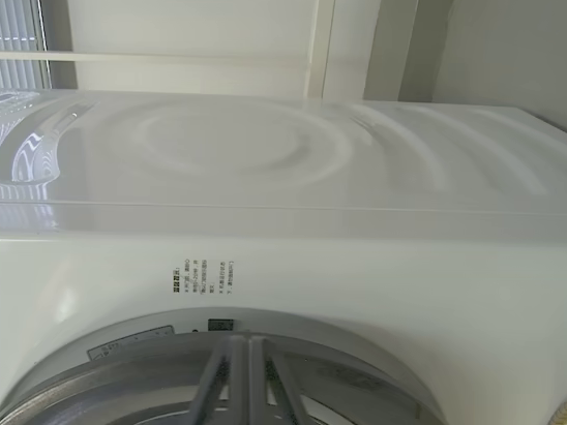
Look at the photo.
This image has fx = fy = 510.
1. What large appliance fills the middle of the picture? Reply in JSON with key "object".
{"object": "washing machine"}
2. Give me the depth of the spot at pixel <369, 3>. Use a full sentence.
The spot at pixel <369, 3> is at a depth of 1.064 m.
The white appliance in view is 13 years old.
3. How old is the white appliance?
13 years old
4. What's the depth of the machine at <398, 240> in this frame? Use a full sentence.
Measured from the camera, the machine at <398, 240> is 0.366 m away.
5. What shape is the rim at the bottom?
The rim at the bottom is round.
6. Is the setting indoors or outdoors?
The setting is indoors.
